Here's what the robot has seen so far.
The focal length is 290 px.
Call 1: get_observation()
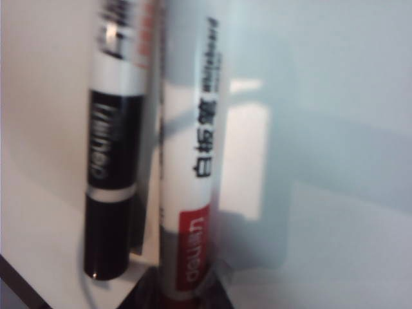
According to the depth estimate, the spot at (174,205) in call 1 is 7.8 cm from the camera.
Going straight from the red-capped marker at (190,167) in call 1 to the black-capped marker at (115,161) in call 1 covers 2.2 cm.
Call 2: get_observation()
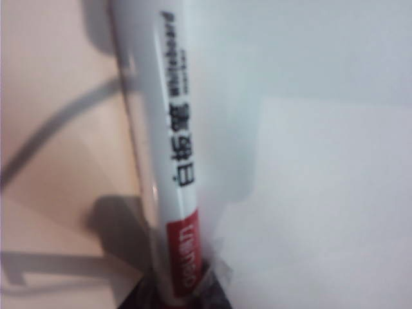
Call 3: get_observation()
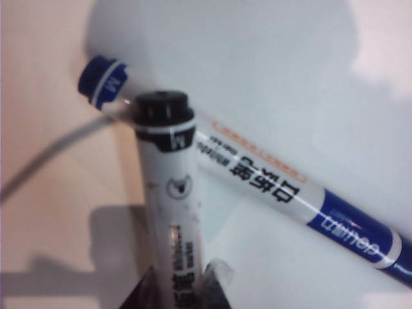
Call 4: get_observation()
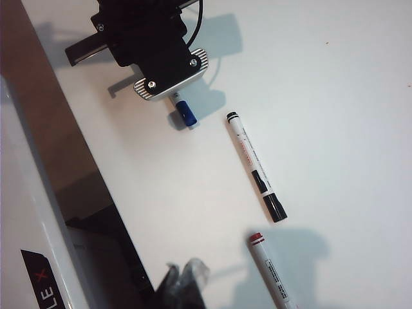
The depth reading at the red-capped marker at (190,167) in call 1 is 7.5 cm.
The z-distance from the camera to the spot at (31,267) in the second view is 10.4 cm.
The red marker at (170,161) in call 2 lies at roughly 7.3 cm from the camera.
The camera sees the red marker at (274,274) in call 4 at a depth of 32.0 cm.
